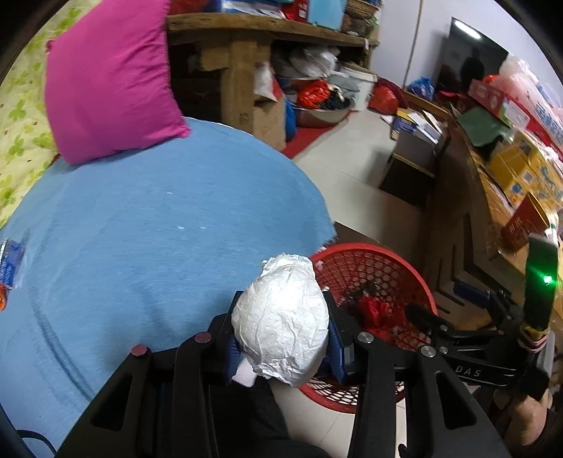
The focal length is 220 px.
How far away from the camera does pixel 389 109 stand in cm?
141.5

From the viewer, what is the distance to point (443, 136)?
2.354 feet

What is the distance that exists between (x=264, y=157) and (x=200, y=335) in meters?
0.306

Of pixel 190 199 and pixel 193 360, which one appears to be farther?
pixel 190 199

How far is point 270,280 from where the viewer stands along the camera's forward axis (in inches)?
3.72

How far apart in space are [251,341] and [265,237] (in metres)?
0.183

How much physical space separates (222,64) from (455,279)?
71.0cm

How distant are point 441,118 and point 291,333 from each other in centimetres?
222.3

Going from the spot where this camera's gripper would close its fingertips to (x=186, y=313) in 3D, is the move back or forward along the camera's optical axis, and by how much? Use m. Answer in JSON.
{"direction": "forward", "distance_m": 0.059}

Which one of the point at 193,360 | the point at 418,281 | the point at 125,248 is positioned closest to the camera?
the point at 193,360

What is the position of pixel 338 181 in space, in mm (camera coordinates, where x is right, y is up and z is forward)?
(259, 278, 934)

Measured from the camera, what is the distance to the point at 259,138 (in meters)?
0.788

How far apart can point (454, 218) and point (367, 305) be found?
0.383 m

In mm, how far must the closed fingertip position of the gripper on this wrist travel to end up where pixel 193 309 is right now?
112

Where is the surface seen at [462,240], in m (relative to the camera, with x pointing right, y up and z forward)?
(0.392, 0.004, 0.345)

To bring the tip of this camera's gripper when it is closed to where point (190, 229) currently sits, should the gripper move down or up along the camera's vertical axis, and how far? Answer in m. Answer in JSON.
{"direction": "up", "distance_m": 0.049}

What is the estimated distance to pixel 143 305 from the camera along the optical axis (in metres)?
0.180

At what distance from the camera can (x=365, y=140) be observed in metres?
1.190

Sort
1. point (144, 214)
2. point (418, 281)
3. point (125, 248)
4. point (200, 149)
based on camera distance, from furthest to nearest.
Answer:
point (200, 149), point (418, 281), point (144, 214), point (125, 248)

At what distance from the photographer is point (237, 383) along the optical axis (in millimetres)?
192

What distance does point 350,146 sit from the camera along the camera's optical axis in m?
1.126

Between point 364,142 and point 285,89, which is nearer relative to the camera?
point 285,89

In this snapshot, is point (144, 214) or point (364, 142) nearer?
point (144, 214)

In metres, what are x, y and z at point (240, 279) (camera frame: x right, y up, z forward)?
(-0.043, -0.040, 0.224)

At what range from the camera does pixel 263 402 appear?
171mm

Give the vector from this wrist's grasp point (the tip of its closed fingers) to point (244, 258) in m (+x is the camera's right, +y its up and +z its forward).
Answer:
(-0.040, 0.017, 0.106)

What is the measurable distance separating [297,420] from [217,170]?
24.16 inches
